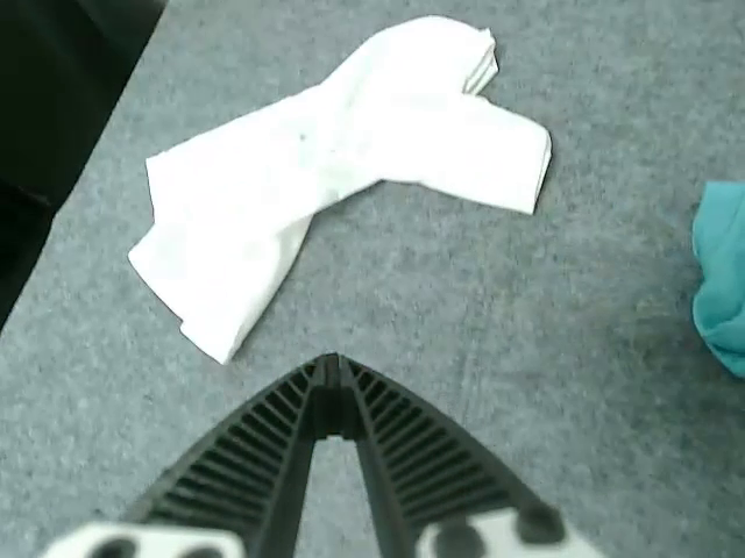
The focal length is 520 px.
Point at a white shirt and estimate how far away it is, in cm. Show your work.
Pixel: (339, 174)
Endpoints: (141, 276), (491, 105)
Apparent size = √((491 - 141)² + (276 - 105)²) = 390 px
Actual size ≈ 28.2 cm
Distance from the camera = focal length × actual size / apparent size = 520 × 28.2 / 390 = 37.6 cm
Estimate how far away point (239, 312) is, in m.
0.360
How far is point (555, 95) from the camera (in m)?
0.383
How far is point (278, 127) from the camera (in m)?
0.422
